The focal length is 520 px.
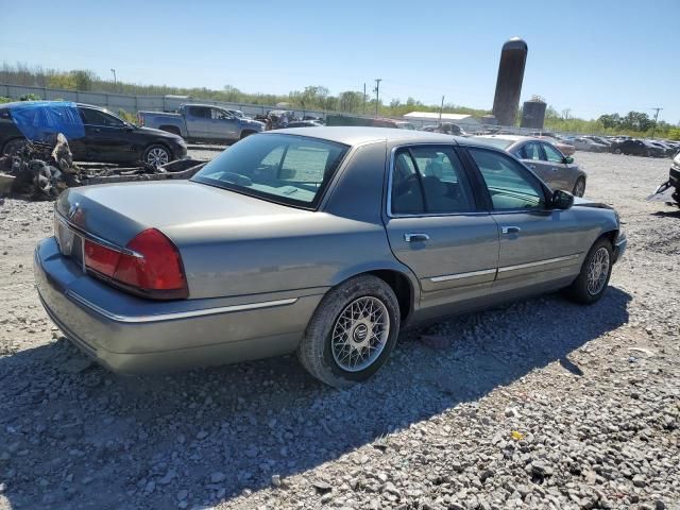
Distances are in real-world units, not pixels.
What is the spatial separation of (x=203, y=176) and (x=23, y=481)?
2.15 metres

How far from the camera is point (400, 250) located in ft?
10.7

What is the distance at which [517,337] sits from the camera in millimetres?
4344

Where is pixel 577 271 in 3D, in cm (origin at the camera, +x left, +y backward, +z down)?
(-224, -493, 16)

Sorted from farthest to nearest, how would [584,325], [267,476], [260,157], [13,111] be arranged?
[13,111] → [584,325] → [260,157] → [267,476]

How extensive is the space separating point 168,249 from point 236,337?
58 centimetres

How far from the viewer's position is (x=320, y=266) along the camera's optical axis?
289cm

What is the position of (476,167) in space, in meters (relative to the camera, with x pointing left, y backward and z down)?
(-1.04, -3.96, -0.67)

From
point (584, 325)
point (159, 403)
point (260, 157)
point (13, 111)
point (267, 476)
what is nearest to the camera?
point (267, 476)

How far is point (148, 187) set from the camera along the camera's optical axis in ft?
10.9

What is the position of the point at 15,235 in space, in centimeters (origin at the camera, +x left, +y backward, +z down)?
(385, -619, -23)

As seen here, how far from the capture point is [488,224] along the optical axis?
384cm

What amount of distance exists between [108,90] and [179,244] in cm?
6885

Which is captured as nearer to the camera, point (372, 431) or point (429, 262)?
point (372, 431)

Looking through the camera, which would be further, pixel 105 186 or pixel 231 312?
pixel 105 186

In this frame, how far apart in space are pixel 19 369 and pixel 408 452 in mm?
2407

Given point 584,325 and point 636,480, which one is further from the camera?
point 584,325

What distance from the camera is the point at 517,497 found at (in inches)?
98.7

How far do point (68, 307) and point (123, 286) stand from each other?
0.41 m

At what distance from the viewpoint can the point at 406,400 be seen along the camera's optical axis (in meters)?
3.27

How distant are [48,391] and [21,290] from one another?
6.02 feet

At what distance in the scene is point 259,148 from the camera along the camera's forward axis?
3820 millimetres

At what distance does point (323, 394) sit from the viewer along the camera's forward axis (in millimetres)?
3211
